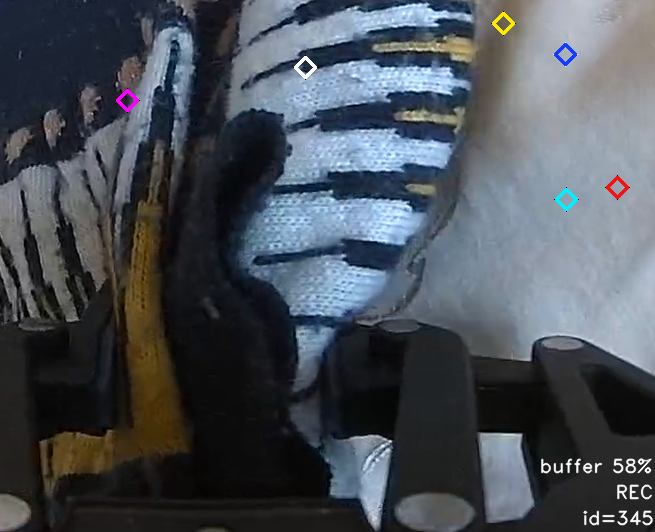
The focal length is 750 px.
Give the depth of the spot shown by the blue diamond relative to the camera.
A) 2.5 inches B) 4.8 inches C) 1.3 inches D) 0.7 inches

B)

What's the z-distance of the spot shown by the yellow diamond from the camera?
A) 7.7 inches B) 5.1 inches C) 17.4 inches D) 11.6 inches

B)

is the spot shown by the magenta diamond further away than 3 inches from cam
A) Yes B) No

A)

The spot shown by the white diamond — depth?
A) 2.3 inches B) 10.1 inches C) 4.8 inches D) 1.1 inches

C)

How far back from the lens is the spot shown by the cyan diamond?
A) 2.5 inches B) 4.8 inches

B)

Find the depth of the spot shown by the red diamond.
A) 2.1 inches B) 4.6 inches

B)

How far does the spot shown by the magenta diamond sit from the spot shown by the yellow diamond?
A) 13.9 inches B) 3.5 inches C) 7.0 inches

B)

